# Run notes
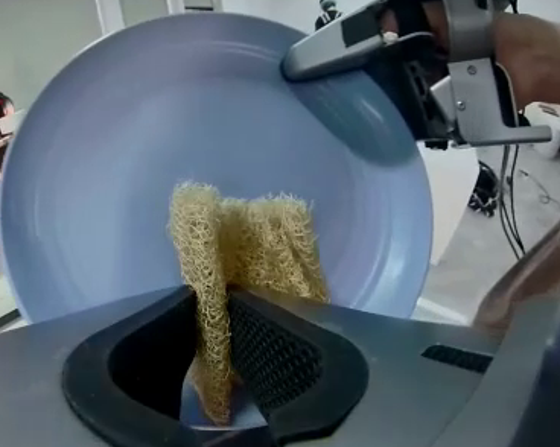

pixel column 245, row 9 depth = 2.87 m
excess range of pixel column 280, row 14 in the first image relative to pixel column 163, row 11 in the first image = 1.45 m
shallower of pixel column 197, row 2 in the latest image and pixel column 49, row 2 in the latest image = pixel column 49, row 2 in the latest image
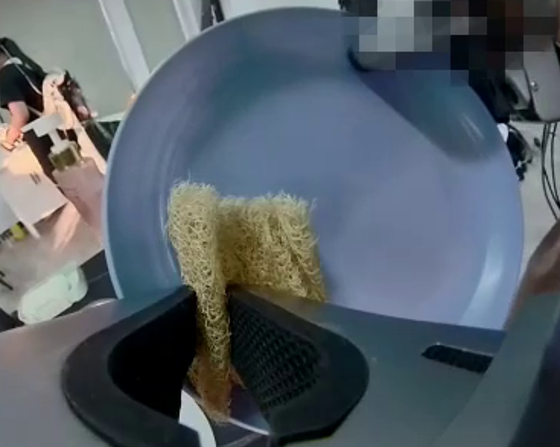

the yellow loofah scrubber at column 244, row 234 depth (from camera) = 0.10 m
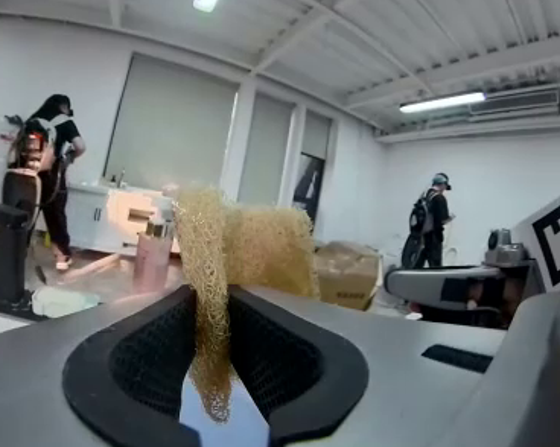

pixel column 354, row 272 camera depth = 2.47 m
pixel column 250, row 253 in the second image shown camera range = 0.10 m
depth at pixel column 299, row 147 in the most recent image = 3.58 m
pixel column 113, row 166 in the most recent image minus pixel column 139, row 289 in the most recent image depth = 1.85 m
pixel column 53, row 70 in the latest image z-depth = 1.42 m
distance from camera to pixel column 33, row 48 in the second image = 0.97 m
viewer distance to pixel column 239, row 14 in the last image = 1.83 m
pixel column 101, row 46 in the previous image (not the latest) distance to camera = 1.54 m
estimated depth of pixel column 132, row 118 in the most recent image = 2.21 m
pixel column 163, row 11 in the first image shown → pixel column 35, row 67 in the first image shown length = 1.83 m
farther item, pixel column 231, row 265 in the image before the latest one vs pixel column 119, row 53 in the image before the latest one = pixel column 119, row 53 in the image before the latest one
